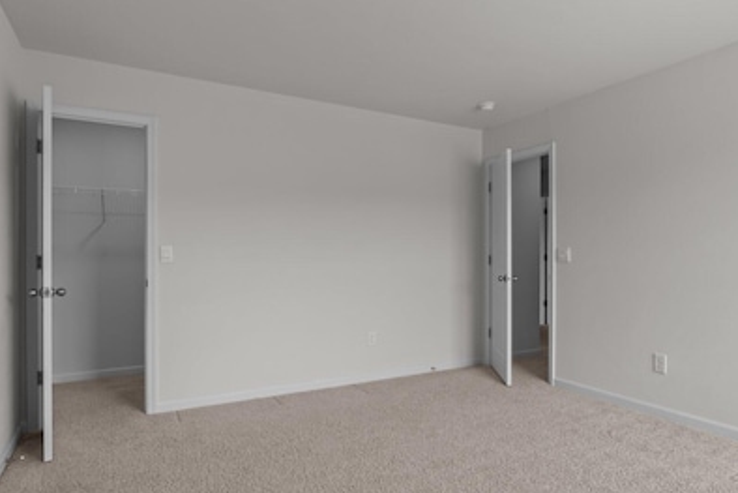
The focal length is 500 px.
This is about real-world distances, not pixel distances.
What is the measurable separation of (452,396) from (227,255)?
2069mm

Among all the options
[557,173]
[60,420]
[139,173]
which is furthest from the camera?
[139,173]

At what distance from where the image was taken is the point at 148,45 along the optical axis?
327 cm

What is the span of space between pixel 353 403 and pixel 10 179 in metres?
2.59

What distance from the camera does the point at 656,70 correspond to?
340cm

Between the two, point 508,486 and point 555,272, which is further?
point 555,272

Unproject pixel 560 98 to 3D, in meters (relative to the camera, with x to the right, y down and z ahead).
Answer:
(1.58, -1.20, 4.06)

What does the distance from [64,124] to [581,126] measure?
4498 mm

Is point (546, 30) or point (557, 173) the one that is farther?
point (557, 173)

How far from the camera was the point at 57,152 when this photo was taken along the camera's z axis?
15.5 ft

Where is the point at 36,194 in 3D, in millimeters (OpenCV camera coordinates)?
(-2089, -324, 3342)

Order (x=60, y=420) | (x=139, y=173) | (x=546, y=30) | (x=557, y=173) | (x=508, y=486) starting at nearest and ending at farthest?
(x=508, y=486)
(x=546, y=30)
(x=60, y=420)
(x=557, y=173)
(x=139, y=173)

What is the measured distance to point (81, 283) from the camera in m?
4.82

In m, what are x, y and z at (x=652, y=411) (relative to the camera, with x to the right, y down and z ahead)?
(2.00, 1.16, 3.36)

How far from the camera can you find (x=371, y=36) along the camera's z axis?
120 inches

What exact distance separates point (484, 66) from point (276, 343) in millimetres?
2610

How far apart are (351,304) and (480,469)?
2085mm

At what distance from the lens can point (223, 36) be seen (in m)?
3.09

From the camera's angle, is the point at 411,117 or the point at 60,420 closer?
the point at 60,420

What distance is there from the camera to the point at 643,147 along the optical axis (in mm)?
3487

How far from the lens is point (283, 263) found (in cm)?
413

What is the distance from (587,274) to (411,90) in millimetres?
2022

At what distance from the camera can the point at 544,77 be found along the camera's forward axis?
361cm
